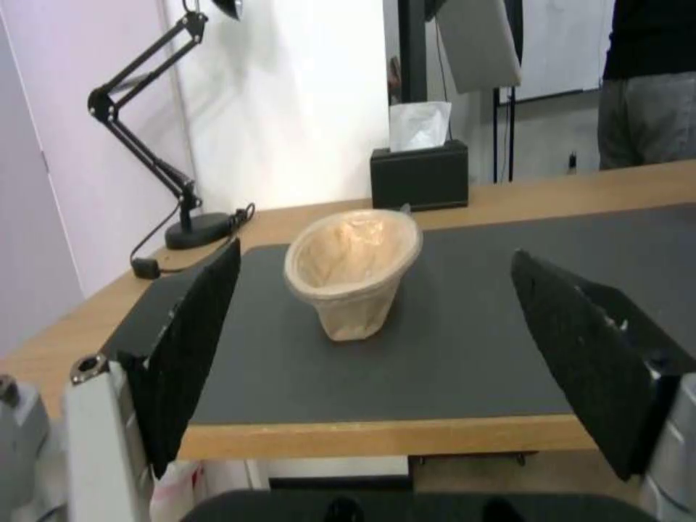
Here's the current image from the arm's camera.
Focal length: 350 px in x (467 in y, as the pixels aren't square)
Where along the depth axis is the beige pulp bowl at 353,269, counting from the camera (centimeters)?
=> 46.1 centimeters
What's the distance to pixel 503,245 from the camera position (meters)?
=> 0.537 meters
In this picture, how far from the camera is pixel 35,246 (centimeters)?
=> 89.6 centimeters
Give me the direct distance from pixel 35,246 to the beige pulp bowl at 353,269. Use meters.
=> 0.919 meters
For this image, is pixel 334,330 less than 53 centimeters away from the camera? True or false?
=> true
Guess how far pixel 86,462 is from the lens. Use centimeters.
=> 6.1 centimeters
